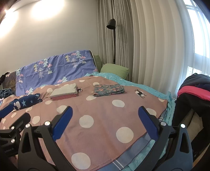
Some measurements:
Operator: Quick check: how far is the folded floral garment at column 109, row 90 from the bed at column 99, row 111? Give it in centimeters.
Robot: ~21.9cm
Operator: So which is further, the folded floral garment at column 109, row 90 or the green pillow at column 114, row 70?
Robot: The green pillow
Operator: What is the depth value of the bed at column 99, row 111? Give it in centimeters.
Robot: ~37.4cm
